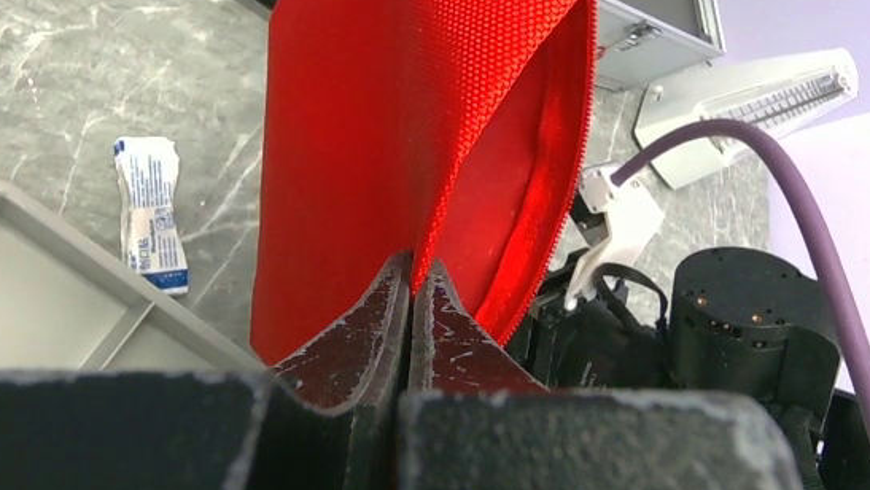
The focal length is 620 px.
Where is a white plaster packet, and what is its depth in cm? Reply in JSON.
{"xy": [145, 159], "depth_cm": 32.4}
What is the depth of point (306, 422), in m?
0.040
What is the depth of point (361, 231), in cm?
15.7
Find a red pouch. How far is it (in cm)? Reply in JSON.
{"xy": [431, 69], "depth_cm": 12.0}
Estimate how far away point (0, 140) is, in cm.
29.0
